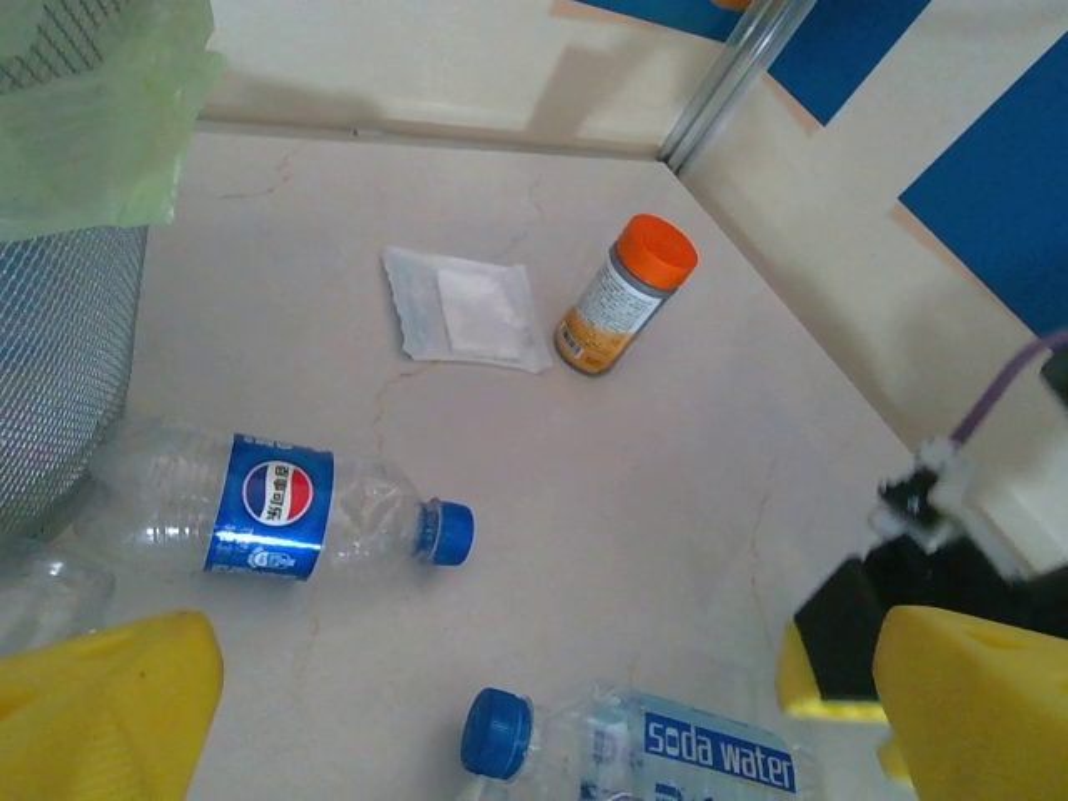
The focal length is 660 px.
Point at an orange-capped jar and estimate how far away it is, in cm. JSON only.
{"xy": [651, 262], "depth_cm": 40.1}
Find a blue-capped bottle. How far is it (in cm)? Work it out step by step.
Location: (187, 499)
Opposite edges: (92, 484), (469, 548)
Span in the image = √((469 - 92)² + (548 - 484)²) = 382 px
Actual span ≈ 15.4 cm
Depth = focal length · actual span / span in the image = 660 · 15.4 / 382 = 26.6 cm
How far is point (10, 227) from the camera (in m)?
0.14
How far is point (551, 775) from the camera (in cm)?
25.7
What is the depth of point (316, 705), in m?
0.27
